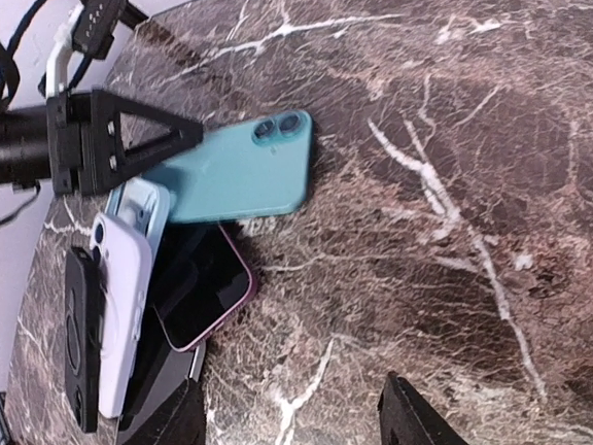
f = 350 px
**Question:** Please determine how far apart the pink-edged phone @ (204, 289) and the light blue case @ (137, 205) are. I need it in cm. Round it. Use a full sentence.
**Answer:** A straight line from the pink-edged phone @ (204, 289) to the light blue case @ (137, 205) would be 8 centimetres long.

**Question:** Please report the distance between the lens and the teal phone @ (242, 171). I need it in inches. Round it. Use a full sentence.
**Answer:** Seen from the camera, the teal phone @ (242, 171) lies at a depth of 8 inches.

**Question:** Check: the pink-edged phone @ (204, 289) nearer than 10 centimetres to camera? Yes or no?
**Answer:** no

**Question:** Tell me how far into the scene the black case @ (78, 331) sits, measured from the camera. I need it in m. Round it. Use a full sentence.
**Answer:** From the viewpoint of this photo, the black case @ (78, 331) is 0.22 metres away.

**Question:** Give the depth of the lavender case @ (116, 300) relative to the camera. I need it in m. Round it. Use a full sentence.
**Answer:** The distance from the camera to the lavender case @ (116, 300) is 0.22 metres.

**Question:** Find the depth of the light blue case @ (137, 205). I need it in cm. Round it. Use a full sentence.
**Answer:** The estimated depth of the light blue case @ (137, 205) from the camera is 23 centimetres.

